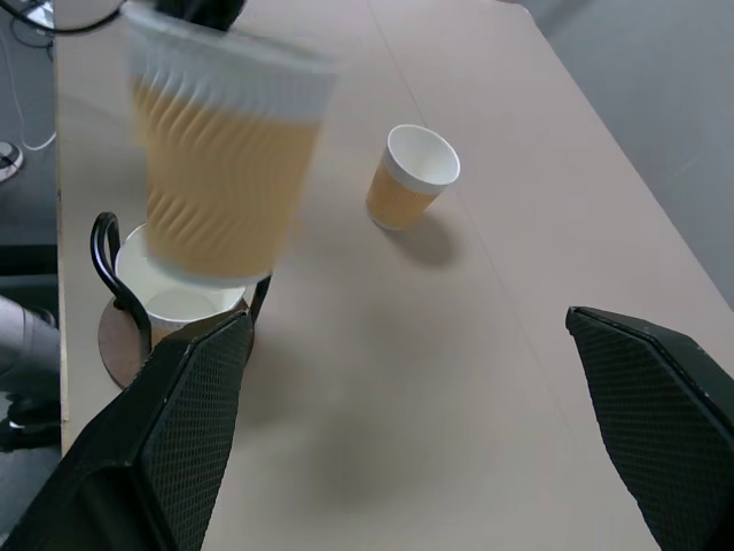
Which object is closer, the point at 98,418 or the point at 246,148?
the point at 98,418

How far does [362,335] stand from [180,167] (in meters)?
0.247

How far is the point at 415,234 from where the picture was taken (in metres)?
0.464

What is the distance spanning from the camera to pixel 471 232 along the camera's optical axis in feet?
1.629

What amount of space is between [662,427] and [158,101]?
0.539 feet

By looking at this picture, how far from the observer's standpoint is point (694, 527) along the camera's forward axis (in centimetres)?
6.5

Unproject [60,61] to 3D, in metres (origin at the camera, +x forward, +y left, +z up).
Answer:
(0.407, 0.273, 0.195)

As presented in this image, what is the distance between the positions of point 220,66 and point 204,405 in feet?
0.370

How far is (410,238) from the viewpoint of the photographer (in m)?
0.459

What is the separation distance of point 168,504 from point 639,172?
92.3 cm

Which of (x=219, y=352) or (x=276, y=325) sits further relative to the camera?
(x=276, y=325)

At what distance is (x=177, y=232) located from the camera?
0.597ft

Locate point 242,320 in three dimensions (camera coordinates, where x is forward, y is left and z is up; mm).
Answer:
(97, 25, -10)

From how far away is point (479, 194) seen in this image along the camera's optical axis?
0.529 meters

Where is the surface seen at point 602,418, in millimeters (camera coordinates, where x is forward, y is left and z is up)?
(90, -48, -29)

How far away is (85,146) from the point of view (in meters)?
0.378

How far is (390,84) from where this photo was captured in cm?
56.8

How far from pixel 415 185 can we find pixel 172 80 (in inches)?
10.95

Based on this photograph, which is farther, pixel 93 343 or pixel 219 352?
pixel 93 343

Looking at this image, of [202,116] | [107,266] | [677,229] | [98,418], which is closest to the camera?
[98,418]

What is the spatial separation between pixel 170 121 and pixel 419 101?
46.9 centimetres

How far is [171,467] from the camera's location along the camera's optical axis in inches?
2.49

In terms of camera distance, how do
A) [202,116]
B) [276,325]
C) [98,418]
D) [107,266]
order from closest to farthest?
1. [98,418]
2. [202,116]
3. [107,266]
4. [276,325]
